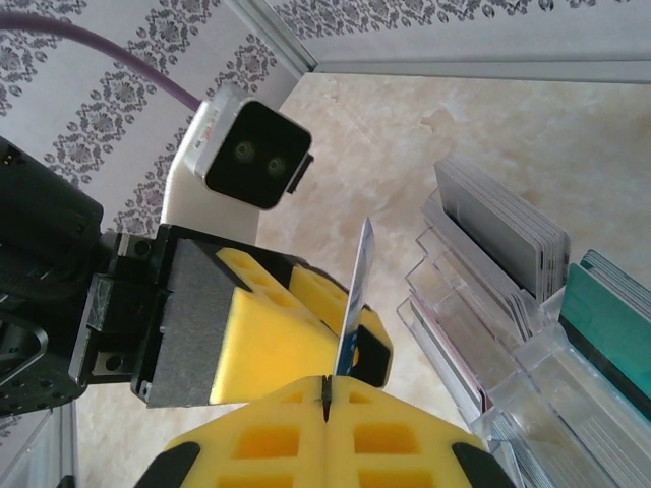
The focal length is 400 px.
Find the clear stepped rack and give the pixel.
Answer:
(477, 337)

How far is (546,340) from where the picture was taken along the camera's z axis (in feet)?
0.607

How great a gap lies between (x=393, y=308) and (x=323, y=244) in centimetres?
13.3

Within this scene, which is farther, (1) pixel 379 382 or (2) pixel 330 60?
(2) pixel 330 60

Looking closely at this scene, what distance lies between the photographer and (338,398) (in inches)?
3.10

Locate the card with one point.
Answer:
(359,275)

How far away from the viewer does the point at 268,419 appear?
0.231ft

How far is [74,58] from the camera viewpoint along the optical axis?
577 millimetres

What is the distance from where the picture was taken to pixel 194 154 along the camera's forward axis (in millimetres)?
163

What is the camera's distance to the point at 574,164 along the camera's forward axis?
0.303m

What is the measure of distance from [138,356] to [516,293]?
165 millimetres

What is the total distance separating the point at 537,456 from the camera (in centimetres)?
19.1

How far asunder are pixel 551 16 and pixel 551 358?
0.288 metres

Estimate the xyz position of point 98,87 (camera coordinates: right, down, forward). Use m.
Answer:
(-0.348, -0.245, 0.605)

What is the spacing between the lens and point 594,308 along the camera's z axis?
6.08 inches

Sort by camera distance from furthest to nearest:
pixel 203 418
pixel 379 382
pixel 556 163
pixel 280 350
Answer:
pixel 203 418 > pixel 556 163 > pixel 379 382 > pixel 280 350

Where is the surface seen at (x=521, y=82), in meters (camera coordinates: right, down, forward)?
(0.185, -0.157, 0.375)

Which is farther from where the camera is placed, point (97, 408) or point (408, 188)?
point (97, 408)

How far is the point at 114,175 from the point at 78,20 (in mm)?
225
